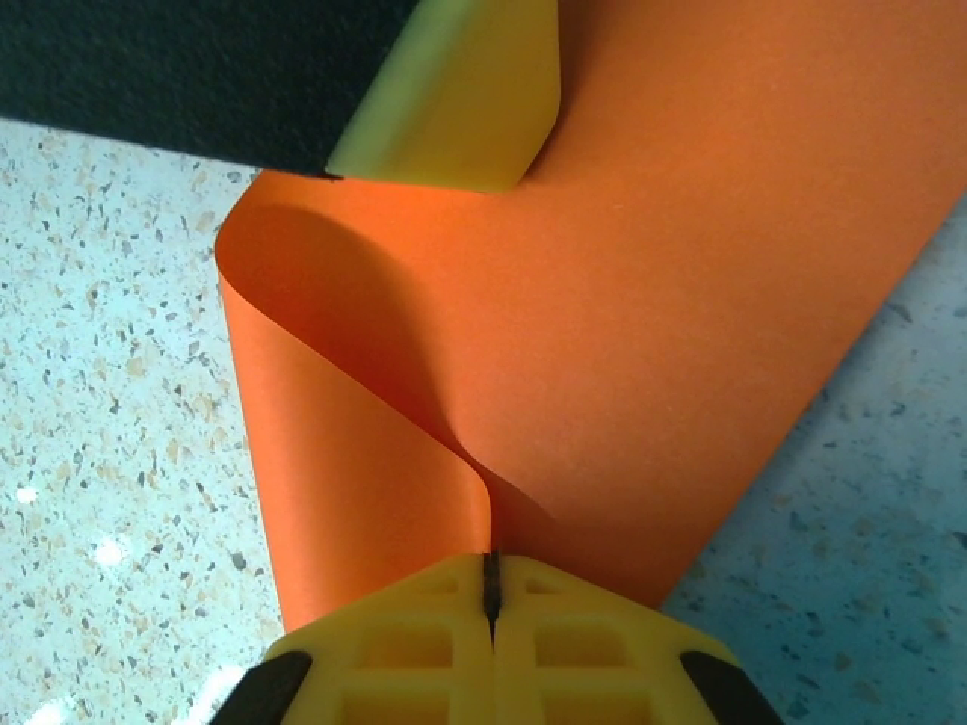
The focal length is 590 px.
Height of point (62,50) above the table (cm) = 6.0
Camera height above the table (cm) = 8.8
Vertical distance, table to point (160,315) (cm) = 0.0
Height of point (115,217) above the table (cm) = 0.0
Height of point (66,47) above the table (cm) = 6.0
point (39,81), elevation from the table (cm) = 6.0
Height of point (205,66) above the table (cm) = 5.3
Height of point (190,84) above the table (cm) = 5.3
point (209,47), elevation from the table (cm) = 5.3
